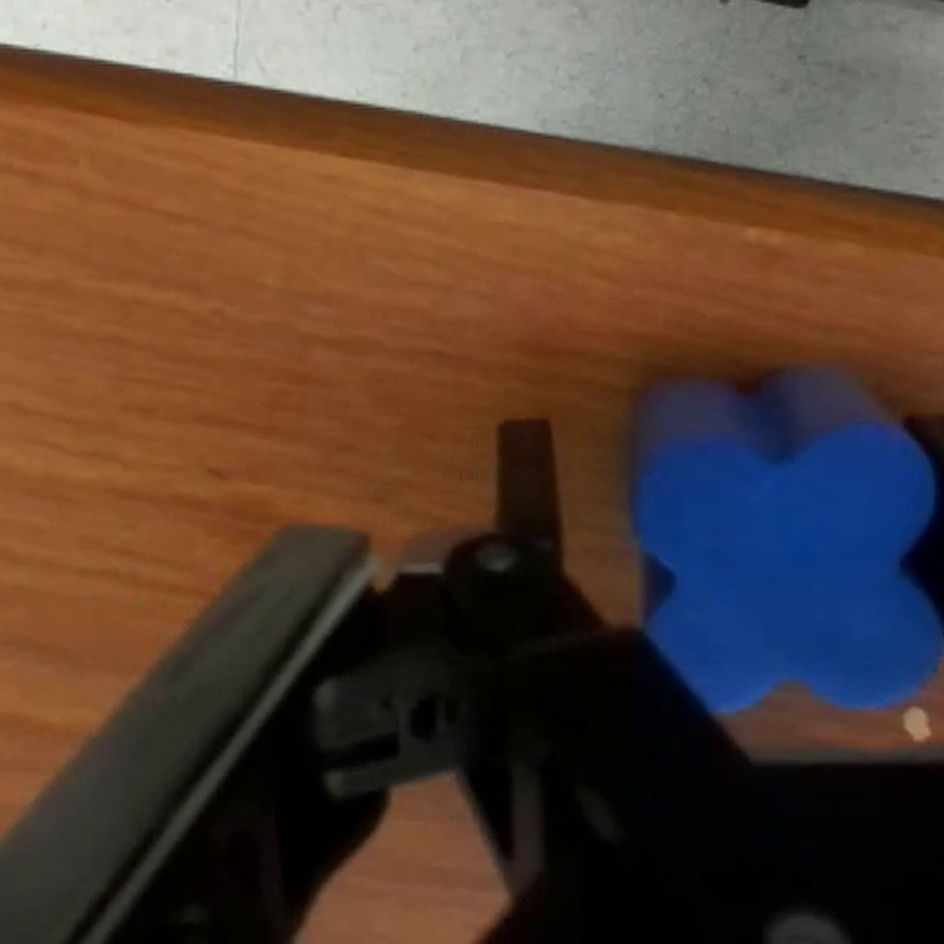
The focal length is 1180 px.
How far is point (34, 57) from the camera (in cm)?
19.3
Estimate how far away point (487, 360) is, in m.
0.182
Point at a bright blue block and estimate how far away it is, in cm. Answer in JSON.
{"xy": [788, 574], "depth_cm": 14.9}
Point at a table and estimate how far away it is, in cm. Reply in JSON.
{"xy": [144, 350], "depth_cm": 18.9}
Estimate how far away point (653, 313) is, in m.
0.178
